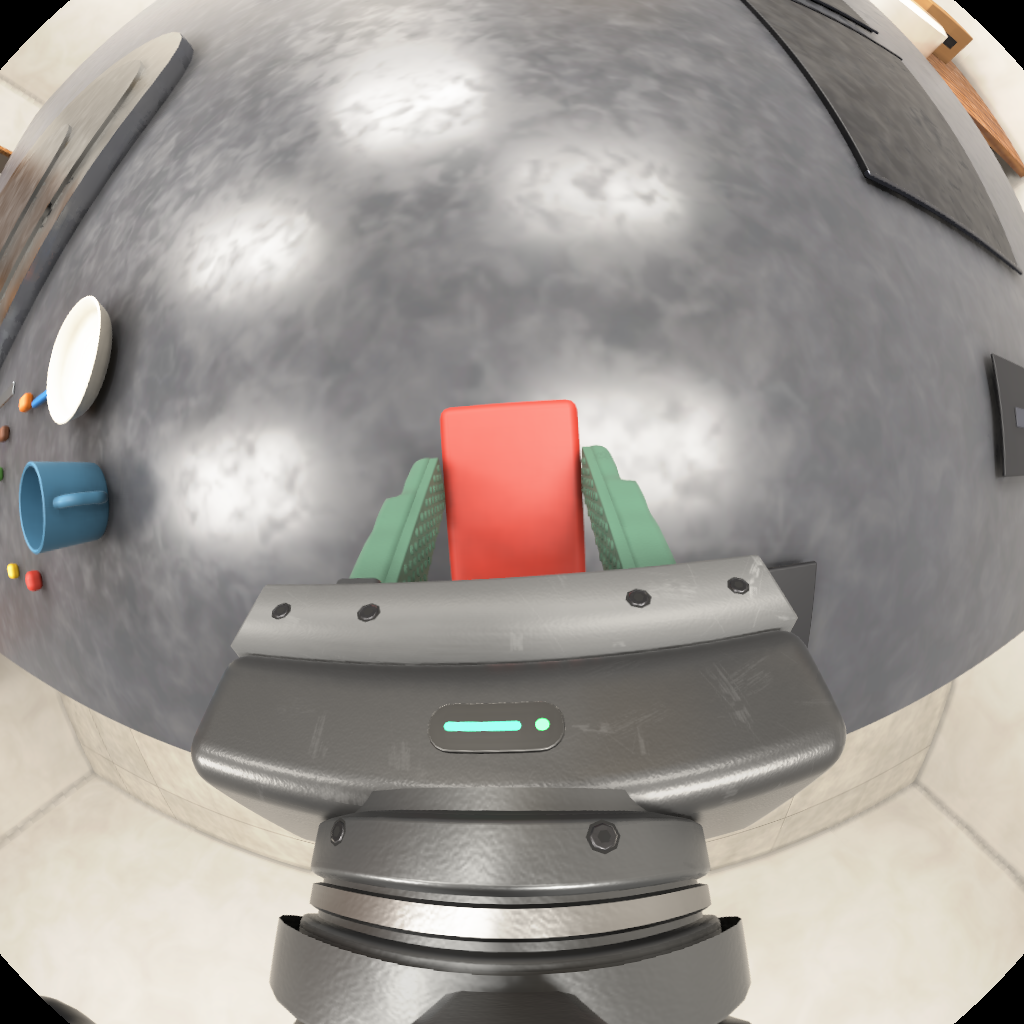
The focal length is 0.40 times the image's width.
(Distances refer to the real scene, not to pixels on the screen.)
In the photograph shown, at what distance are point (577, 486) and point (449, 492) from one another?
51 millimetres

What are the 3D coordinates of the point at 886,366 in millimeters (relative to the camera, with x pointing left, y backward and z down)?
(-316, -225, -123)

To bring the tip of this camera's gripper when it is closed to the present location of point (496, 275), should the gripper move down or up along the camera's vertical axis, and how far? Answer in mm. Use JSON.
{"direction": "up", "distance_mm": 139}

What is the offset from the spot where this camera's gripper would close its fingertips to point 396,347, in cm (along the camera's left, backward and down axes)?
(7.5, -8.0, -9.1)

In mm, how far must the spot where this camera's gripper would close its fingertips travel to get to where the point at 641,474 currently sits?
115

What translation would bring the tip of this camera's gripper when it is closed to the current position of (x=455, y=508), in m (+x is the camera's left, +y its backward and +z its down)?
(0.022, 0.002, 0.014)

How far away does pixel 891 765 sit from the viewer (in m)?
1.235

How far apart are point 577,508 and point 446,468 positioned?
5.4 cm

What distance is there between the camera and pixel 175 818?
1480mm

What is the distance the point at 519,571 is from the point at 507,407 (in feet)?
0.215

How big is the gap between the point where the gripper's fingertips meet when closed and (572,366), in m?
0.114

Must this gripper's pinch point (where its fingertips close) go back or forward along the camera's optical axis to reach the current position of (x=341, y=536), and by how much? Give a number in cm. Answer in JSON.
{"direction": "forward", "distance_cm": 9.3}

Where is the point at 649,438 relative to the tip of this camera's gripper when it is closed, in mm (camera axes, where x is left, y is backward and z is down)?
(-86, -79, -30)

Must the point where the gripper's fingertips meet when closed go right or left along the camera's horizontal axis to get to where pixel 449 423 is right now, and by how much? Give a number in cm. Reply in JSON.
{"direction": "left", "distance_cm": 2.5}

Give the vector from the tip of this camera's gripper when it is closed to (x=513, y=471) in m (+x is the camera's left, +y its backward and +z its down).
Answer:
(-0.001, 0.004, 0.000)

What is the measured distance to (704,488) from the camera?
0.799 ft

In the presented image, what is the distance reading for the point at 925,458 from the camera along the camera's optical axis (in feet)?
0.754

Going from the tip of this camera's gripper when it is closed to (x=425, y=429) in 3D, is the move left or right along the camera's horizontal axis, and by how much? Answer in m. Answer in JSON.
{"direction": "left", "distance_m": 0.054}

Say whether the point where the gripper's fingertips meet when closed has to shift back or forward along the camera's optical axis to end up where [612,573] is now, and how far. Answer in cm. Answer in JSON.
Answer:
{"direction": "back", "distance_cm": 8.6}

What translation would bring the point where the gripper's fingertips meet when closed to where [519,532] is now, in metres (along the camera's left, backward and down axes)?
(-0.003, 0.002, 0.024)
